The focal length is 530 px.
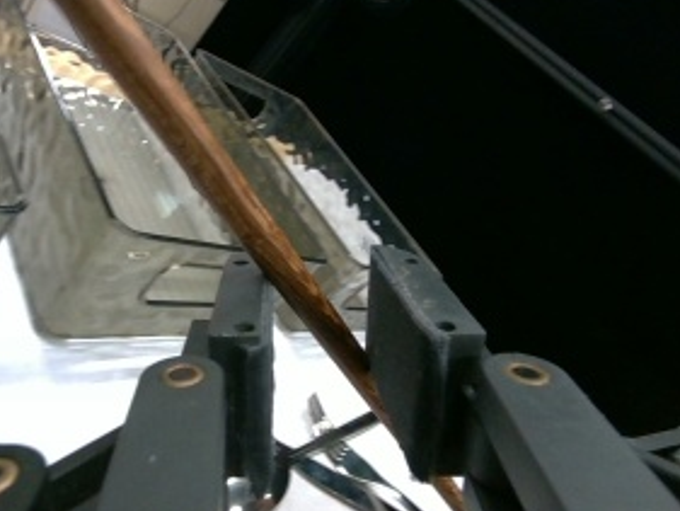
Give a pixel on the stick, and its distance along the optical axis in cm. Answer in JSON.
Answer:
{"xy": [189, 134], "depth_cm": 7.1}

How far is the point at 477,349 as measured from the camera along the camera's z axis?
0.078m

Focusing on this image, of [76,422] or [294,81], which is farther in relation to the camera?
[294,81]

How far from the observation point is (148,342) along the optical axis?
0.904 ft

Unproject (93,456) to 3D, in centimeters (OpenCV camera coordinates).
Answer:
(-3.1, 2.5, 6.3)

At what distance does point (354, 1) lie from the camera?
1.376 metres

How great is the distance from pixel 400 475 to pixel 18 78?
337 mm

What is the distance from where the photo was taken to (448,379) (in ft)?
0.255

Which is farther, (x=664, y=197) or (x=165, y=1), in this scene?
(x=165, y=1)

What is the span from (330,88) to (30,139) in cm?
124.9

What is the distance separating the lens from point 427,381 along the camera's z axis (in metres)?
0.079

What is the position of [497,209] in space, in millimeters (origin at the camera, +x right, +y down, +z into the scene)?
(340, -101, 1201)

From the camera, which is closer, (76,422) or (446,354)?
(446,354)

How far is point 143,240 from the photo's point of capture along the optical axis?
0.210 m

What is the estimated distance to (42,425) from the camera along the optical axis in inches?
7.91

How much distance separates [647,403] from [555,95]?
2.088ft

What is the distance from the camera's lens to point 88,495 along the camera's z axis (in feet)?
0.200

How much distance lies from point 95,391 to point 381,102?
1.220 meters
